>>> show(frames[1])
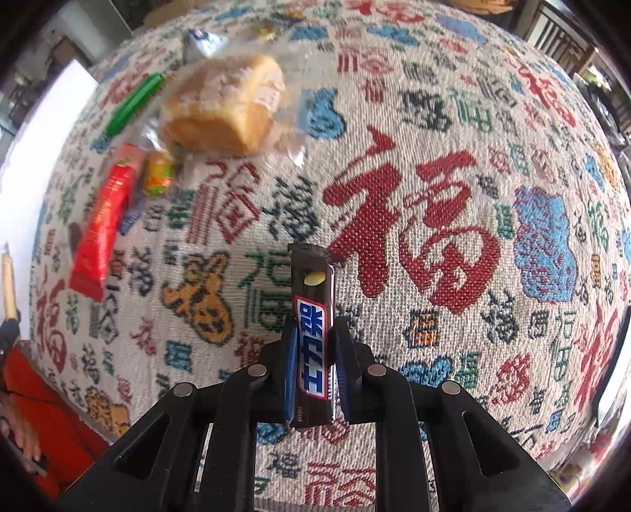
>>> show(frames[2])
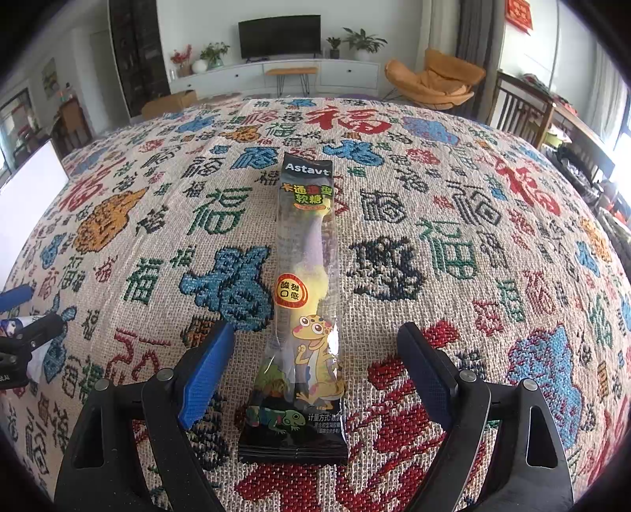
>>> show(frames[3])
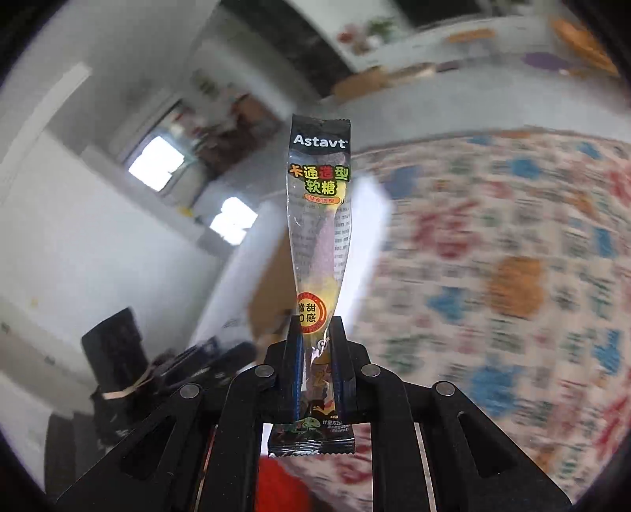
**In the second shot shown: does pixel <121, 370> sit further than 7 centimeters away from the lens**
yes

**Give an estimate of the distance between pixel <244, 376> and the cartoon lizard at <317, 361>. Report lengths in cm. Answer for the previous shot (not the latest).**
3.8 centimeters

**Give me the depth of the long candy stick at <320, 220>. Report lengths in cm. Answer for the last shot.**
10.5 centimeters

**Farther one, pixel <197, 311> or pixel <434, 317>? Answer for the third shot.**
pixel <197, 311>

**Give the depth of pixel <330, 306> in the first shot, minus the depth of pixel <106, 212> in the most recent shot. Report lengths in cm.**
-131.1 centimeters

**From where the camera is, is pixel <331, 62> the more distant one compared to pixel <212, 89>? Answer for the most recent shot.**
no

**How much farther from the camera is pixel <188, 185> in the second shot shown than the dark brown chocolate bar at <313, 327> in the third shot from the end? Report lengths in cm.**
9.4 centimeters

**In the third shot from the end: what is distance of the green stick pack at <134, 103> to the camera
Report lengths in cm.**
17.6 centimeters

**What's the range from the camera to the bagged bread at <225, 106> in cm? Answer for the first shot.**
11.5 centimeters

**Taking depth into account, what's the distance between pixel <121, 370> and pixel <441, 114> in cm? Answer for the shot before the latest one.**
56.9 centimeters

